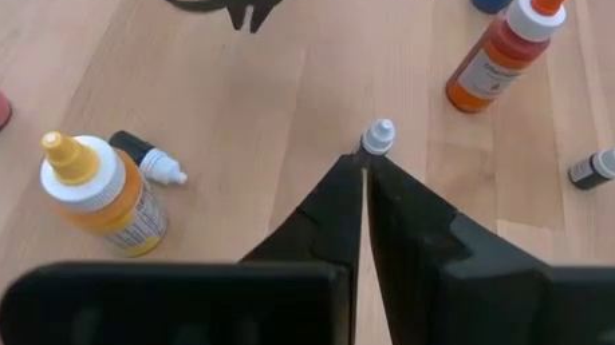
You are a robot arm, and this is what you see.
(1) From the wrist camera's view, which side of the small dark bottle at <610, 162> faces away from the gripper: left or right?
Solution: Right.
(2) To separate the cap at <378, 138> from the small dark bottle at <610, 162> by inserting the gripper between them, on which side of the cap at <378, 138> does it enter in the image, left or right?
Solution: Right.
